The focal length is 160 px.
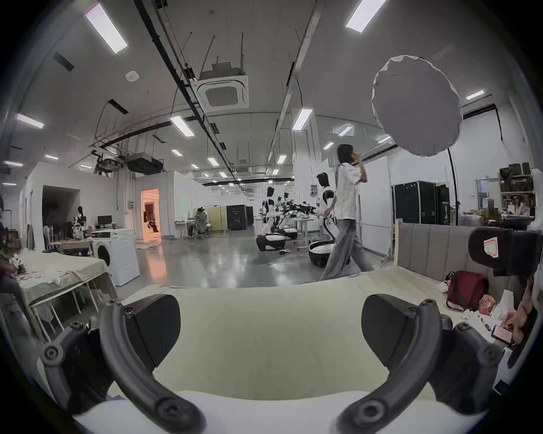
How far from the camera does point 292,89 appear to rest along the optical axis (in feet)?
11.194

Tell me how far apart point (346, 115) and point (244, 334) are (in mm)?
8117

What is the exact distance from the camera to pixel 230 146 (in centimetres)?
830.9

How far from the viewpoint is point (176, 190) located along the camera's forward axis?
6.215 metres

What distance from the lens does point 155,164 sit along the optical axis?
5.454 meters

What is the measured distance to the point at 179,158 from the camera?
24.683ft

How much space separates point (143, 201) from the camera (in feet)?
19.840

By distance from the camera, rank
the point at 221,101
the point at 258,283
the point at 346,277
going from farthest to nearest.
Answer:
the point at 221,101 → the point at 258,283 → the point at 346,277

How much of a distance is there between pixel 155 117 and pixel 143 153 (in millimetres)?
1467

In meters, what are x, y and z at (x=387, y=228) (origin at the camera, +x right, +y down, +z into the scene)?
(1.999, 0.187, 2.307)

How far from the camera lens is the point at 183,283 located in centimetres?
209.5

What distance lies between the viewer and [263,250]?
12.475ft

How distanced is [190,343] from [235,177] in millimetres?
8300

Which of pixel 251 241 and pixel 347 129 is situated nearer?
pixel 251 241

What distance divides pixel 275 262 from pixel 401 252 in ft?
7.527

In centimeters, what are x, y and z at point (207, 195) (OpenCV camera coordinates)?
(-339.0, -114.2, 797.8)

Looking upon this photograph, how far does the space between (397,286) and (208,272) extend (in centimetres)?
272.4

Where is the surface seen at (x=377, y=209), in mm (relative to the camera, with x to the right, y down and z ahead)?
(1959, -156, 2576)

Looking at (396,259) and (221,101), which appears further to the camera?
(221,101)

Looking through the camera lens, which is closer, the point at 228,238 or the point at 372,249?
the point at 372,249

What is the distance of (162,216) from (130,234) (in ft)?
15.874

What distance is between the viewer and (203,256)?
12.135 feet

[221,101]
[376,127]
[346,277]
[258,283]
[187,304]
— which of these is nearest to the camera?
[187,304]
